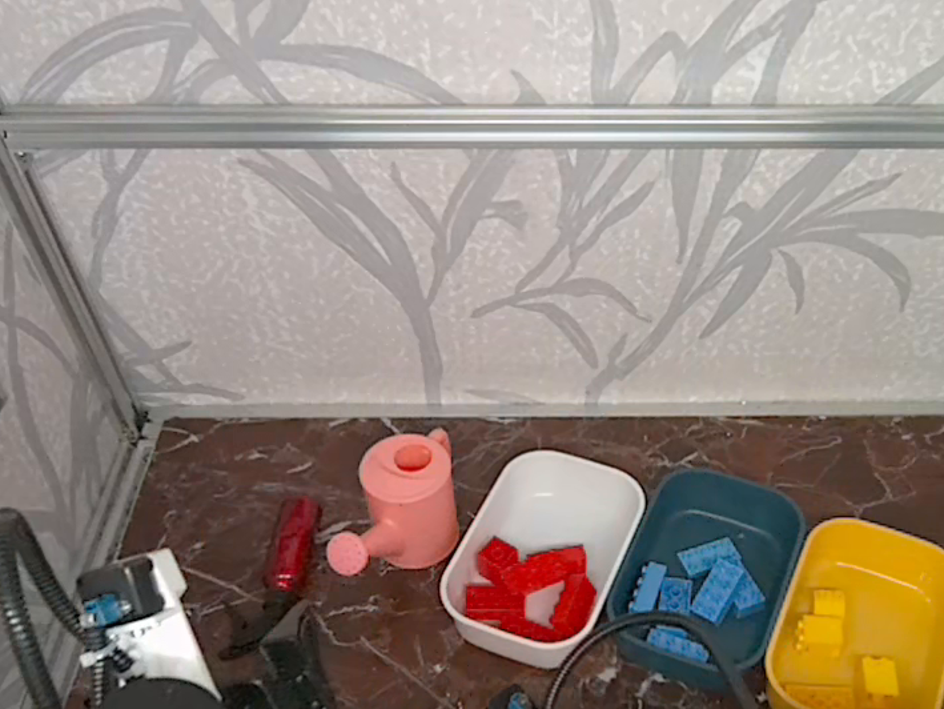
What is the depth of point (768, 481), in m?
1.166
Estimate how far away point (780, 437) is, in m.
1.210
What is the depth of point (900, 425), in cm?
122.9
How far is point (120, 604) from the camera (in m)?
0.502
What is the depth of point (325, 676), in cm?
55.9
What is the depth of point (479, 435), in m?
1.211
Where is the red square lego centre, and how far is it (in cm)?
(497, 560), 104.0 cm
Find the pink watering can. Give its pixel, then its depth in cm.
(408, 477), 101.2 cm
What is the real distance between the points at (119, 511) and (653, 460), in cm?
64.0
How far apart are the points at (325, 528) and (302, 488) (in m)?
0.070
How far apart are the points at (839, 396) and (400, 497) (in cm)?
60.5
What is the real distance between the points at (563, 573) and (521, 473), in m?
0.131
